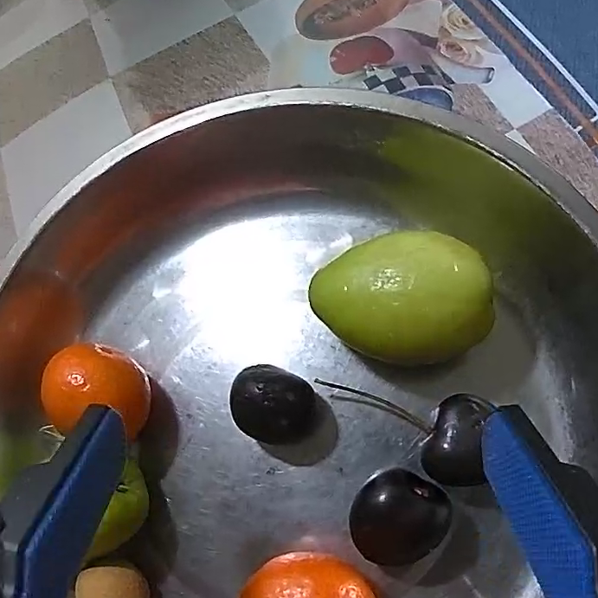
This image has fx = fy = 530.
**Question:** The large pear-shaped fruit at (411, 298) is how far from the camera?
**Answer:** approximately 14.1 centimetres

**Question:** To pick up the large pear-shaped fruit at (411, 298), how wide is it across?
**Answer:** approximately 3.8 centimetres

**Question:** What is the real-world size of the large pear-shaped fruit at (411, 298) at its longest?
**Answer:** approximately 5.3 centimetres

**Question:** What's the distance between the large pear-shaped fruit at (411, 298) and the metal bowl at (180, 251)?
**Answer:** approximately 9.2 centimetres

**Question:** Tell me how far into the scene the metal bowl sits, measured from the camera.
**Answer:** approximately 19.3 centimetres

